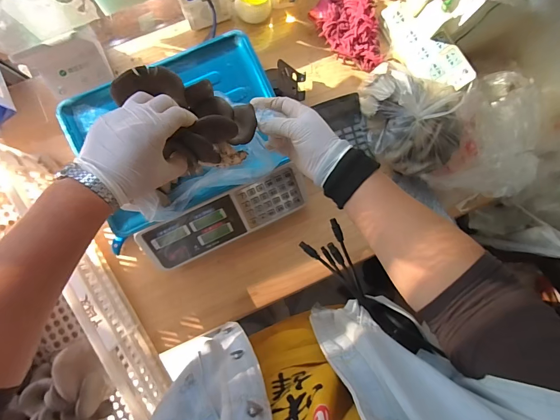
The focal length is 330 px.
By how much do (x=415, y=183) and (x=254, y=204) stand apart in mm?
347

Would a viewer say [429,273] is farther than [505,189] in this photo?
No

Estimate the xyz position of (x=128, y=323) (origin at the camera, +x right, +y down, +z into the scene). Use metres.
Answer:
(-0.284, 0.211, 0.621)

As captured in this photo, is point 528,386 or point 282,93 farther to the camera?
point 282,93

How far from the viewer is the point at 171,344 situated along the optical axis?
667 mm

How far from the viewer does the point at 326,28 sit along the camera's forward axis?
25.96 inches

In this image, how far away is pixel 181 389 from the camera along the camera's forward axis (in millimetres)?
345

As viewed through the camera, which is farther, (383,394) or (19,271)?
(383,394)

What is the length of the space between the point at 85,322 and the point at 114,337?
7.9cm

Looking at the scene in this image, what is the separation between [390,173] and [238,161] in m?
0.369

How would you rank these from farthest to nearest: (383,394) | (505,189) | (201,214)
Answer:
1. (505,189)
2. (201,214)
3. (383,394)

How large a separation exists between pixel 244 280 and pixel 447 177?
45.0cm

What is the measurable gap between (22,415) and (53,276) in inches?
17.06

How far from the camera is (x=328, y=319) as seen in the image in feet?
2.072

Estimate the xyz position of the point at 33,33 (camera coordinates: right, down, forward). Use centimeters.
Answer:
(-43.6, -31.2, 58.7)

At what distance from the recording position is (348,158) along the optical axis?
39.4 centimetres

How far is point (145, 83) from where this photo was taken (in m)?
0.381

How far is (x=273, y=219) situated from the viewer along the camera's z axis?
0.649 m

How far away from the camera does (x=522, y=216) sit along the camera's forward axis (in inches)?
34.75

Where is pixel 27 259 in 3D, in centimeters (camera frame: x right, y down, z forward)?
(-21.3, 4.1, 28.0)

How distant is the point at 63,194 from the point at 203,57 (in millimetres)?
364

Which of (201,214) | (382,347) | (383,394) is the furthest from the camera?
(201,214)

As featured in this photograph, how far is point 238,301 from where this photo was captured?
0.674m
